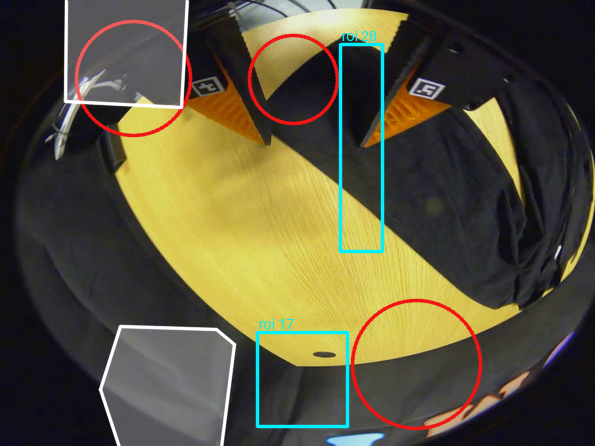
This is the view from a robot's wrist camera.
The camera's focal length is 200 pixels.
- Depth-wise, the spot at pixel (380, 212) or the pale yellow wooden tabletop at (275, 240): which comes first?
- Between the spot at pixel (380, 212) and the pale yellow wooden tabletop at (275, 240), the one closer to the camera is the spot at pixel (380, 212).
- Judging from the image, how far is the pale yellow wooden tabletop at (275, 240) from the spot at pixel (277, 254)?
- The estimated distance from the spot at pixel (277, 254) to the pale yellow wooden tabletop at (275, 240) is 2.1 cm.
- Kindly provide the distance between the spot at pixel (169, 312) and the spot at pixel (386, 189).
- A straight line from the spot at pixel (169, 312) to the spot at pixel (386, 189) would be 71.9 cm long.
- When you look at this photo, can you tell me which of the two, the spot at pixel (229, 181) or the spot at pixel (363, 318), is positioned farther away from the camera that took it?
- In this photo, of the spot at pixel (229, 181) and the spot at pixel (363, 318), the more distant one is the spot at pixel (363, 318).
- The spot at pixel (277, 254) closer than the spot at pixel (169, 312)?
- Yes.
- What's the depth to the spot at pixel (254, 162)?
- Looking through the camera, the spot at pixel (254, 162) is about 17.1 cm away.
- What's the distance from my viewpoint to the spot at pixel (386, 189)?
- The distance from the camera to the spot at pixel (386, 189) is 16.1 cm.
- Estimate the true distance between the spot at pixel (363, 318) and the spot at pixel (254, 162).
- The direct distance between the spot at pixel (363, 318) and the spot at pixel (254, 162) works out to 29.0 cm.
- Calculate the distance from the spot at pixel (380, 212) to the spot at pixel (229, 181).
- From the spot at pixel (380, 212) to the spot at pixel (229, 181) it is 14.6 cm.
